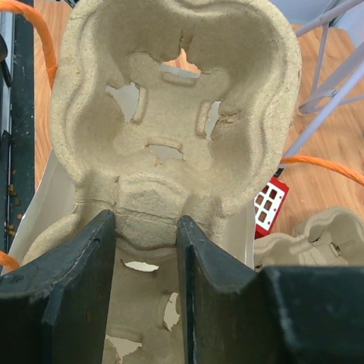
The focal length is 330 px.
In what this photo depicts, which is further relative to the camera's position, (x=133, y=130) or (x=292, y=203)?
(x=292, y=203)

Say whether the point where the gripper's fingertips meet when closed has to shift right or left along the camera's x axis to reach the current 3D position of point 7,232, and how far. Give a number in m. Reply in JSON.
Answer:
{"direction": "left", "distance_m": 0.204}

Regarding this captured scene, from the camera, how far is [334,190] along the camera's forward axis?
0.573 m

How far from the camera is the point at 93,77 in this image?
0.466 ft

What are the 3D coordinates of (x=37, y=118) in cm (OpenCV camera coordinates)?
(-21.3, -9.4, 46.6)

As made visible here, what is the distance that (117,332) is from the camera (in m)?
0.182

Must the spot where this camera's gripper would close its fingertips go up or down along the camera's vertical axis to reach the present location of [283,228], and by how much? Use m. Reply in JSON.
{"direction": "down", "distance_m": 0.054}

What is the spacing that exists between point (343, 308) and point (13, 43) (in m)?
0.623

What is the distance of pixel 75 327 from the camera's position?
84 mm

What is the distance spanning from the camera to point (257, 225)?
1.505ft

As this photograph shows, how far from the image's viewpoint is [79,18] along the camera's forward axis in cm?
13.7

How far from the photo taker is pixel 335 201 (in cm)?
56.4

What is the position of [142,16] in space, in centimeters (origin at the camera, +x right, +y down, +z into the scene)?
(-1.8, -7.6, 14.8)

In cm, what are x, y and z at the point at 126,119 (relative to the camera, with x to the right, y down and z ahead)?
(-3.1, -3.5, 18.0)

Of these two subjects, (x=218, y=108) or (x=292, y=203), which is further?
(x=292, y=203)

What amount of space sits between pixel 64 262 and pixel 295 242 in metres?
0.377

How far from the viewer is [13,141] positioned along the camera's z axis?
1.487 ft

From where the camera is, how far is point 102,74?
14.8 centimetres

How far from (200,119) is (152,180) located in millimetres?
54

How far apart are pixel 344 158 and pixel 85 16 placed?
1.921ft

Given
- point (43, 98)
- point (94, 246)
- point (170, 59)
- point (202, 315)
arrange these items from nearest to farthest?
point (202, 315) → point (94, 246) → point (170, 59) → point (43, 98)

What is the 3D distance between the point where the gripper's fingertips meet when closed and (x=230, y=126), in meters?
0.062

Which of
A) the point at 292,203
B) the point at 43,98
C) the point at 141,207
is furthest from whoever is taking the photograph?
the point at 292,203

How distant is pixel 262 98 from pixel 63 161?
0.301 ft

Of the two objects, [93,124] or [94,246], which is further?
[93,124]

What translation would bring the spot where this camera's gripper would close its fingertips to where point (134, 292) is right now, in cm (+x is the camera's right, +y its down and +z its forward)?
(-1.0, 4.4, 3.0)

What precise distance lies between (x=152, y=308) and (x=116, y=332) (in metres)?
0.025
